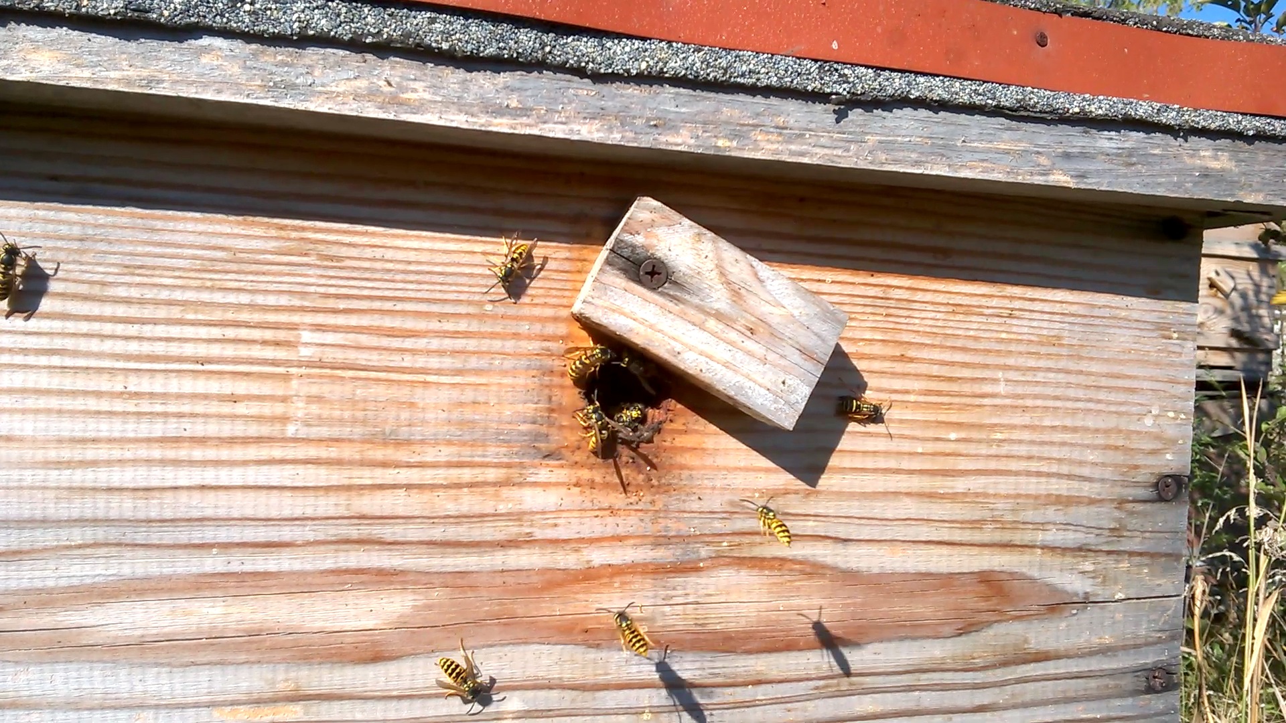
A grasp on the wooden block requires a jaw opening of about 38 millimetres.
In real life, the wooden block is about 68 millimetres long.
